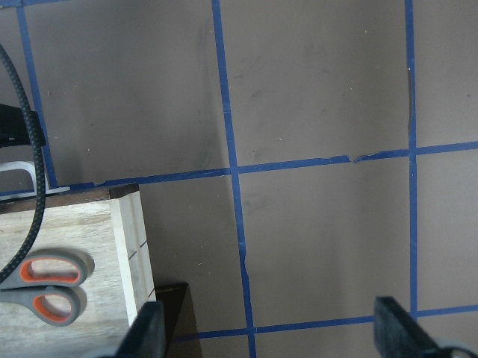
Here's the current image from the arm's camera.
Q1. Would you say the handle at pixel <39, 300> is less than 200 mm from the gripper's fingertips? (Y/N)
A1. N

